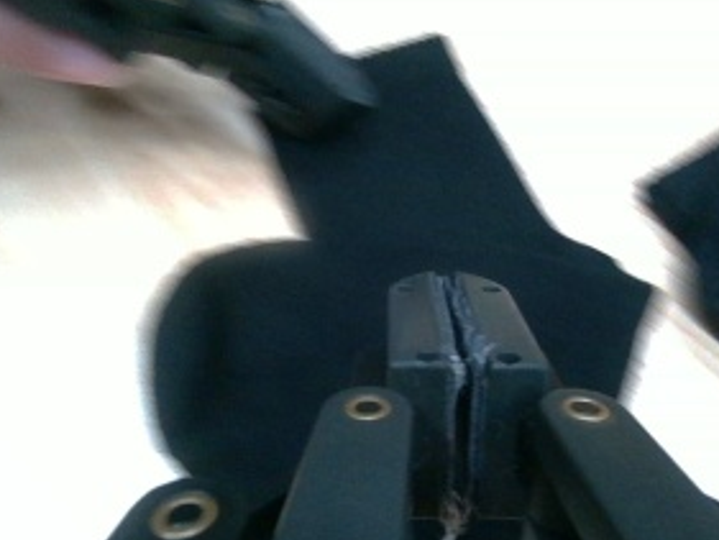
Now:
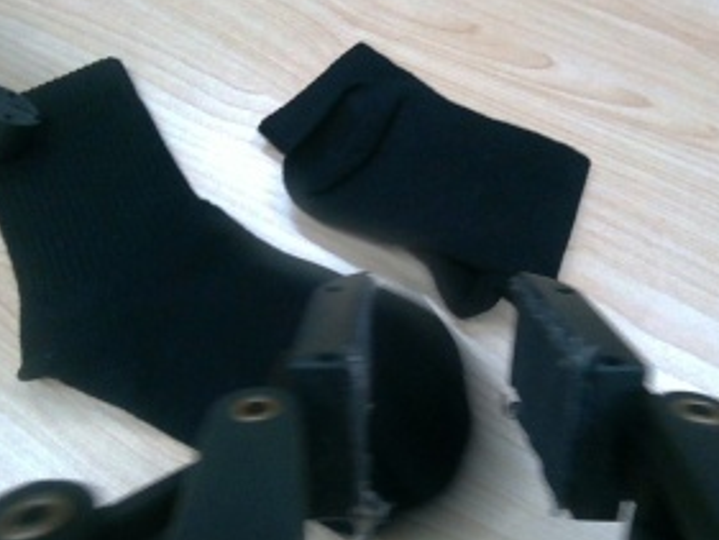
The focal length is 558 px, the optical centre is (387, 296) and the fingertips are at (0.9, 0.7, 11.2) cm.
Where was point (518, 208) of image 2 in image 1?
out of view
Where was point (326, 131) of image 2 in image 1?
out of view
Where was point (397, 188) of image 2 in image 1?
out of view
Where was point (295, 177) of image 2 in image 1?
[701, 262]
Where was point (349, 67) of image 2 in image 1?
out of view
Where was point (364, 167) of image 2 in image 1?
out of view
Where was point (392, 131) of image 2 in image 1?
out of view
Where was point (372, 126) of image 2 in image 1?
out of view
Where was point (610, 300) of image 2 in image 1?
out of view
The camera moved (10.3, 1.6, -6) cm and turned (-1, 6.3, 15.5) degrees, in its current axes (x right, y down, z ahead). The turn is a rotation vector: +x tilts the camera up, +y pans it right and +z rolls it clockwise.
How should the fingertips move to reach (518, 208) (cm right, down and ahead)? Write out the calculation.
Same point in image 1: out of view, so can't triangulate
Depth ≈ 22.3 cm
Right of the camera = (x - centre x) · depth / focal length = (518 - 387) · 22.3 / 558 = 5.2 cm
Down from the camera = (y - centre y) · depth / focal length = (208 - 296) · 22.3 / 558 = -3.5 cm
From the fingertips = (right, down, depth) - fingertips = (5.2, -3.5, 22.3) - (0.9, 0.7, 11.2) = (4.3, -4.2, 11.1) cm
Would closing now pinch that exact spot? no
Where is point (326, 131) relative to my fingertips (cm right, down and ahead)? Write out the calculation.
Same point in image 1: out of view, so can't triangulate
Depth ≈ 23.0 cm
Right of the camera = (x - centre x) · depth / focal length = (326 - 387) · 23.0 / 558 = -2.5 cm
Down from the camera = (y - centre y) · depth / focal length = (131 - 296) · 23.0 / 558 = -6.8 cm
From the fingertips = (right, down, depth) - fingertips = (-2.5, -6.8, 23.0) - (0.9, 0.7, 11.2) = (-3.4, -7.5, 11.8) cm
Would closing now pinch that exact spot? no
